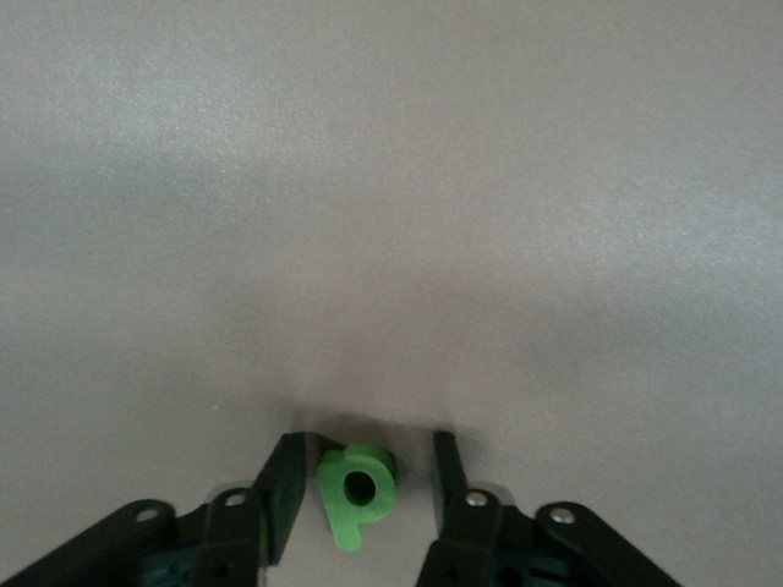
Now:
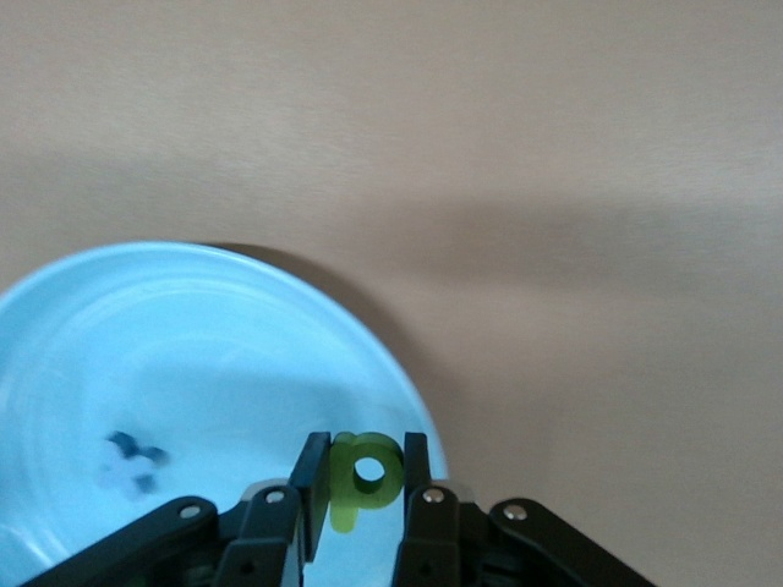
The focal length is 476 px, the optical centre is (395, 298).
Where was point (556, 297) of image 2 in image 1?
out of view
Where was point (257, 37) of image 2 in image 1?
out of view
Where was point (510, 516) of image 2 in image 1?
on the gripper
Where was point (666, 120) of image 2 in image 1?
out of view
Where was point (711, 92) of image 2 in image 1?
out of view
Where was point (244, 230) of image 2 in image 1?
out of view
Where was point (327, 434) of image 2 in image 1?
on the gripper
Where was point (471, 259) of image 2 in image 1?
out of view
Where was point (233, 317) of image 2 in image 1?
out of view
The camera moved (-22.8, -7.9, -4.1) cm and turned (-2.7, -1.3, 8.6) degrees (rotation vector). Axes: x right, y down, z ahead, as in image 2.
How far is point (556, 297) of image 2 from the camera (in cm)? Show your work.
Match in image 1: out of view, so can't triangulate
Depth ≈ 18.3 cm
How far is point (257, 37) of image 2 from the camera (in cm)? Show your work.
Match in image 1: out of view, so can't triangulate
Depth ≈ 17.1 cm
